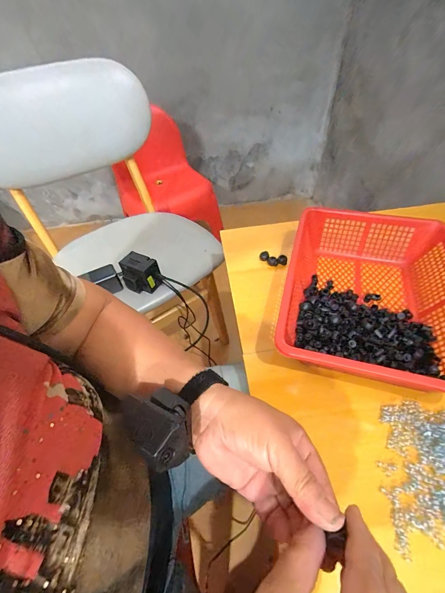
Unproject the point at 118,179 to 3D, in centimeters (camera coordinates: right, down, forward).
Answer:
(-43.3, -48.7, 111.9)

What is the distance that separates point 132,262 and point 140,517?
1.533 feet

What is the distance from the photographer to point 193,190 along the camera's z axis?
116.2 cm

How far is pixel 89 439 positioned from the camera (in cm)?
20.5

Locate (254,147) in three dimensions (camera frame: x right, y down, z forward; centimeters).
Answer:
(15.4, -72.4, 130.4)

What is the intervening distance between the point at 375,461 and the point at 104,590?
26.3 cm

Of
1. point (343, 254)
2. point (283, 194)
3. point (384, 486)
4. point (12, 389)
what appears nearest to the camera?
point (12, 389)

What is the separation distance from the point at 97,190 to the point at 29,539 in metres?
1.52

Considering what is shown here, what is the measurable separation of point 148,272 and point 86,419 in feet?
1.35

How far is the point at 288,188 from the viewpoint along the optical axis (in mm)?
1540

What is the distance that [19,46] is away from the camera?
938mm

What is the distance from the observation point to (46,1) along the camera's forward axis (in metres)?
0.86

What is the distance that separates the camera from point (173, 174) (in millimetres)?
1147

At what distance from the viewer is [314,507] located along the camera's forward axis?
0.17 meters

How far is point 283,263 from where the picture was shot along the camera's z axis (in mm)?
490

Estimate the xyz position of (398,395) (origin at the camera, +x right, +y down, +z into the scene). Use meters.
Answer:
(0.214, 0.120, 0.326)

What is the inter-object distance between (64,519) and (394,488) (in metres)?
0.29

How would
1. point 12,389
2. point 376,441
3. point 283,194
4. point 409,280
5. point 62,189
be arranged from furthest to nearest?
1. point 283,194
2. point 62,189
3. point 409,280
4. point 376,441
5. point 12,389

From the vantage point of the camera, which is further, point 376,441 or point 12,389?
point 376,441

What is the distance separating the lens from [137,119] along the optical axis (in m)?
0.72

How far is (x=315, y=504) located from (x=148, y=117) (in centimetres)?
86.2

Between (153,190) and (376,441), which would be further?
(153,190)
